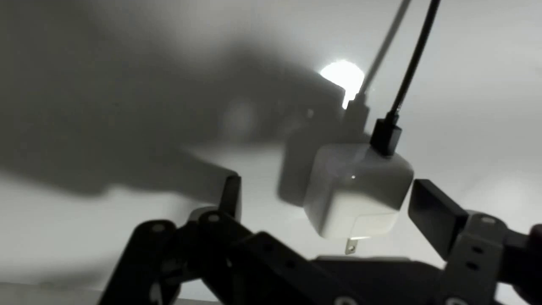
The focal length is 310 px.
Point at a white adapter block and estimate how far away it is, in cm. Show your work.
Pixel: (360, 180)
Edge pixels: (346, 238), (369, 144)
Size in the image = √((369 - 346)² + (238 - 144)²) = 97 px
Physical size ≈ 5.1 cm
Depth = focal length × physical size / size in the image = 310 × 5.1 / 97 = 16.3 cm
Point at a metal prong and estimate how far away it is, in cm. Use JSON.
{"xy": [350, 242], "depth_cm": 17.7}
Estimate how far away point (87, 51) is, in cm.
11.7
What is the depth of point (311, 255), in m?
0.210
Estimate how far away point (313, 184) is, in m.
0.169
